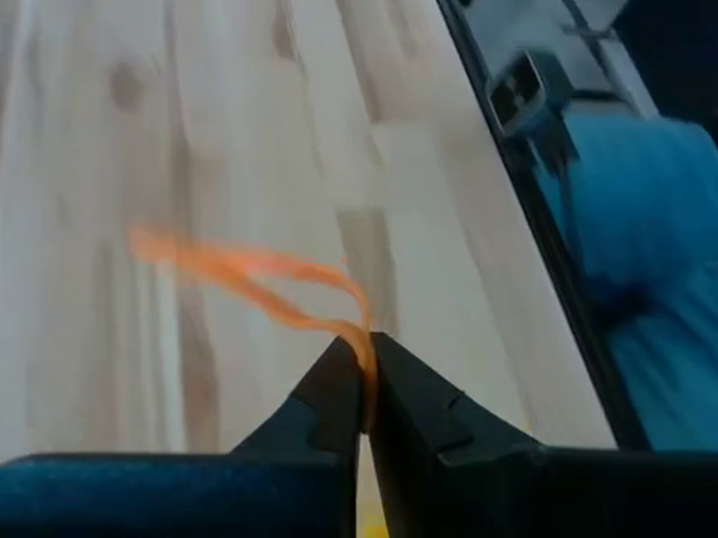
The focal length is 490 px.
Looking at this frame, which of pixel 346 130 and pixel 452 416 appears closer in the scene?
pixel 452 416

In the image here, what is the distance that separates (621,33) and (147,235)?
7.785ft

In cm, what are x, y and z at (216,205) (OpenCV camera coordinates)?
(-8.0, -3.5, 26.5)

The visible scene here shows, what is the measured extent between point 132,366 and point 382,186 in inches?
7.07

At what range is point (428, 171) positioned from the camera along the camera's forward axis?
326mm

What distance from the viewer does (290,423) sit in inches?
2.52

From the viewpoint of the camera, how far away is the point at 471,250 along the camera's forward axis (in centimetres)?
30.7

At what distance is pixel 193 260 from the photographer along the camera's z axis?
0.810 ft

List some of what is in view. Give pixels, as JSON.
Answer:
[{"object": "orange rubber band", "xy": [361, 351]}]

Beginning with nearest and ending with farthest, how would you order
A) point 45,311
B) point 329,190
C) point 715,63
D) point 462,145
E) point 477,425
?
point 477,425 → point 45,311 → point 329,190 → point 462,145 → point 715,63

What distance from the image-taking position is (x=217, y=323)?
23.6 centimetres

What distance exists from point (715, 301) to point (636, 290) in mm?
66

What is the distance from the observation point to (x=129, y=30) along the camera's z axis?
0.997ft

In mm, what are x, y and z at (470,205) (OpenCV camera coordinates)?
(72, -41, 323)

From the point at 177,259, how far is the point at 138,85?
0.122 metres

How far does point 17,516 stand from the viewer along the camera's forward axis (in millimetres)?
34

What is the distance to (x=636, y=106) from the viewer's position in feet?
6.457

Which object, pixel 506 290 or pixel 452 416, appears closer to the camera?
pixel 452 416
